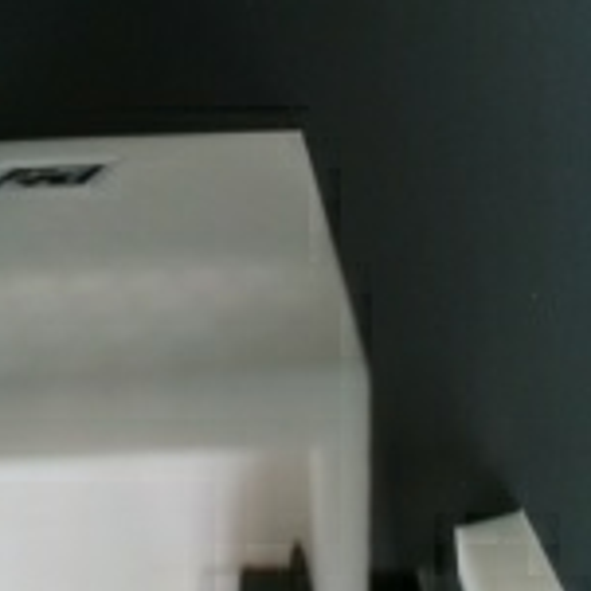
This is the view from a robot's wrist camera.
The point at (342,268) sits one hundred seventy-six millimetres from the camera.
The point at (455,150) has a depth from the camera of one hundred seventy-three millimetres.
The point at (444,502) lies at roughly one hundred eighty-seven millimetres from the camera.
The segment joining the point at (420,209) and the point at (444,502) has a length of fifty-one millimetres.
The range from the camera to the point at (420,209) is one hundred seventy-five millimetres.
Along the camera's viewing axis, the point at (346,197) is one hundred seventy-three millimetres out.
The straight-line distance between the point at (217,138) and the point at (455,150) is sixty-six millimetres.
